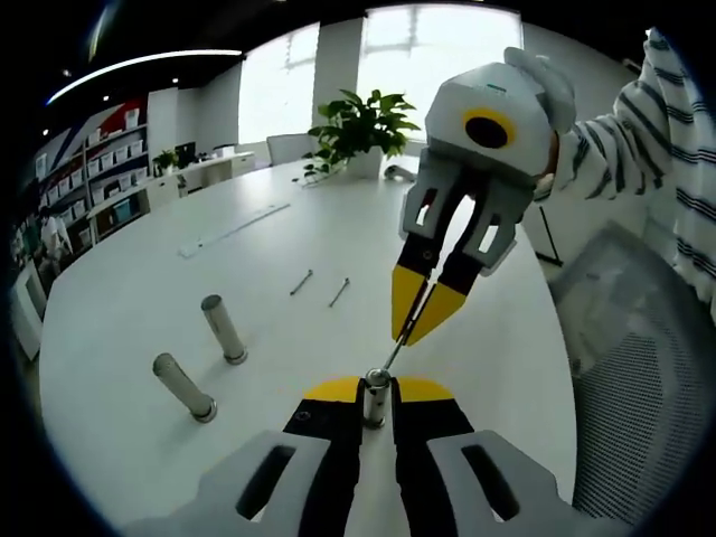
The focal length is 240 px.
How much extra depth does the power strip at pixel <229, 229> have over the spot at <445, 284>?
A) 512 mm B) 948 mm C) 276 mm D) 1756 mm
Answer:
C
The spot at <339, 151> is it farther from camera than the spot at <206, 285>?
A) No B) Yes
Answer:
B
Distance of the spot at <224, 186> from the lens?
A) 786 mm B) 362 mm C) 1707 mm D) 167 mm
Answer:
A
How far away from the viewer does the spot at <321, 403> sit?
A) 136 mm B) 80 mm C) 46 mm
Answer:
B
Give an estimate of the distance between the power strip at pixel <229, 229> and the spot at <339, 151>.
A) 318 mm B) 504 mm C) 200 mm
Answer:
B
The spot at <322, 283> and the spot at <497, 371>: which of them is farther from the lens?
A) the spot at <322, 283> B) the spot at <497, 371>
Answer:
A
